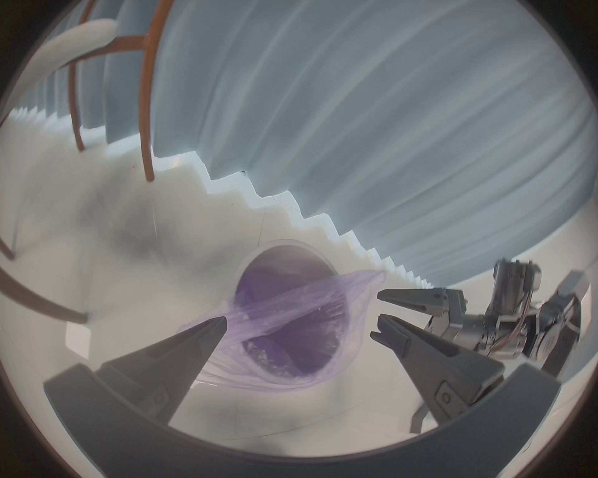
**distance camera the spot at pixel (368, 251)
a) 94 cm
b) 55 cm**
a)

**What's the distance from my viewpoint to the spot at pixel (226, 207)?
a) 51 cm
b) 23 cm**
a)

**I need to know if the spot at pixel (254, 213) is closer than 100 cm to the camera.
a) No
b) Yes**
b)

